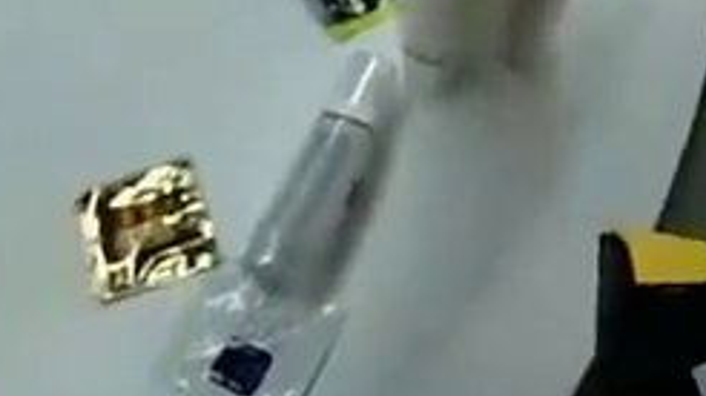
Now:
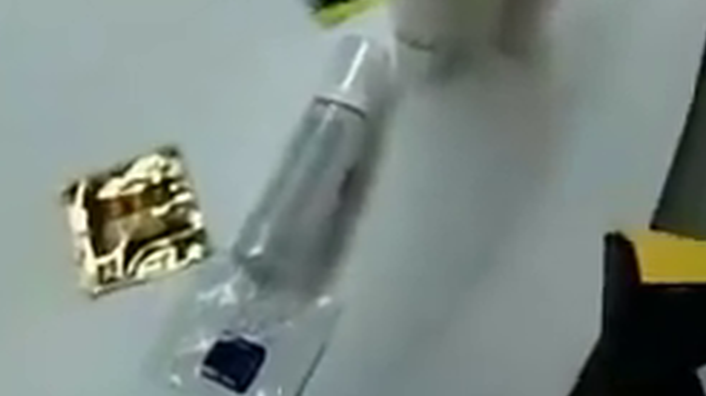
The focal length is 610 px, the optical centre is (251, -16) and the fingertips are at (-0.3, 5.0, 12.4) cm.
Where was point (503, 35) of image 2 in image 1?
[509, 51]
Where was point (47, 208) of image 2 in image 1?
[60, 216]
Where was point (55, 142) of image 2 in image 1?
[68, 152]
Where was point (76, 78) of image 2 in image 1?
[89, 90]
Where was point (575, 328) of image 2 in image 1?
[576, 345]
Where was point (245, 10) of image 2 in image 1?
[256, 25]
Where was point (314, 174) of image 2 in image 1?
[321, 186]
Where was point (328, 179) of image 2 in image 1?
[335, 191]
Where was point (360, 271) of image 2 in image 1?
[365, 280]
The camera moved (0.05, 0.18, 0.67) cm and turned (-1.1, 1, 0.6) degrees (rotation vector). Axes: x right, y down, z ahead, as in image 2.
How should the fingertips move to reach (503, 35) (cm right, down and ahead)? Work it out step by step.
In image 1: (509, 51)
Lens distortion: too large to triangulate
Depth by eye ≈ 29.2 cm
Right of the camera ≈ 12.9 cm
Down from the camera ≈ 2.6 cm
Offset = (right, down, depth) - fingertips = (12.9, 2.6, 29.2) - (-0.3, 5.0, 12.4) = (13.2, -2.4, 16.8) cm
Is that point where the fingertips would close? no
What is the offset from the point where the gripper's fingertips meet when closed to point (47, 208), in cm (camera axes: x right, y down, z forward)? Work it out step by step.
In image 1: (60, 216)
Lens distortion: too large to triangulate
Depth by eye ≈ 27.5 cm
Right of the camera ≈ -10.1 cm
Down from the camera ≈ 11.0 cm
Offset = (right, down, depth) - fingertips = (-10.1, 11.0, 27.5) - (-0.3, 5.0, 12.4) = (-9.8, 6.0, 15.1) cm
Is that point where the fingertips would close? no
